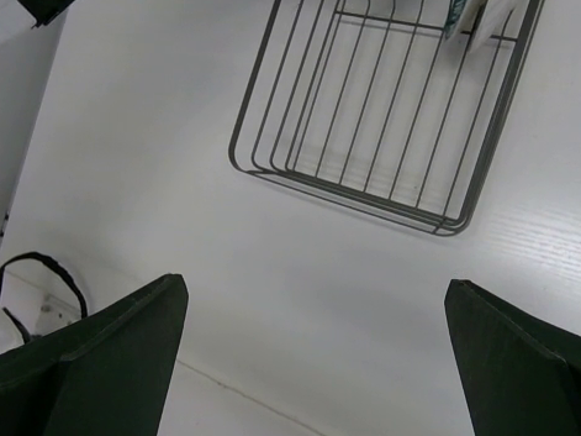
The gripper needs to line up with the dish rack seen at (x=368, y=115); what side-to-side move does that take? Right by 6.0 cm
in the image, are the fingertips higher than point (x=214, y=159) No
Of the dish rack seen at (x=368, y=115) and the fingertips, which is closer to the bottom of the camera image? The fingertips
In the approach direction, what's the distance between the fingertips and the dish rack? Around 37.0 cm
